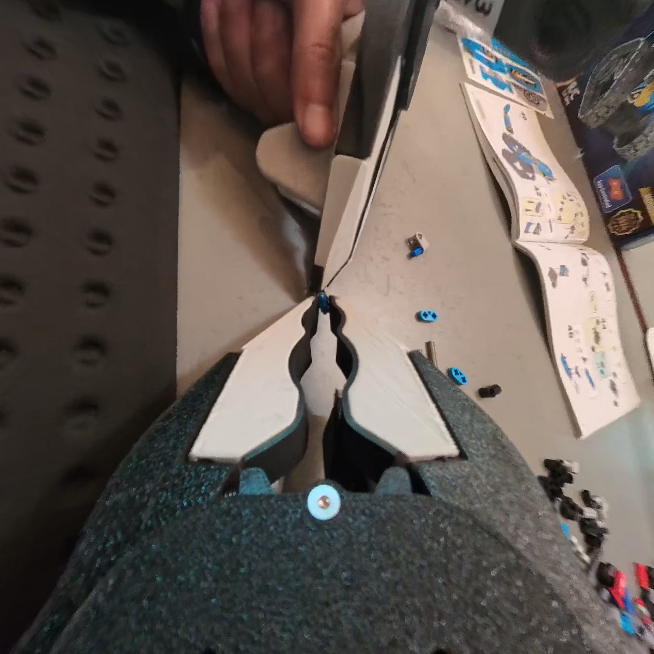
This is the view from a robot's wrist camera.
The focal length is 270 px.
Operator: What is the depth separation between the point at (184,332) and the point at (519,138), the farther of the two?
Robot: About 17.7 centimetres
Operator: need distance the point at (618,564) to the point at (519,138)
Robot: About 41.1 centimetres
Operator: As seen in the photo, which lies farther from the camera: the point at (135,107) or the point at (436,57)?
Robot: The point at (436,57)
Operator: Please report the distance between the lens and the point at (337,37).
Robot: About 11.0 centimetres
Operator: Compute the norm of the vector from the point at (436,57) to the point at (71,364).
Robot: About 40.6 centimetres
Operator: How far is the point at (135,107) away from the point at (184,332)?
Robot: About 10.7 centimetres
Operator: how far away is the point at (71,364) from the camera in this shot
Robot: About 9.5 centimetres
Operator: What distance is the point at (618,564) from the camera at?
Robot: About 21.9 centimetres
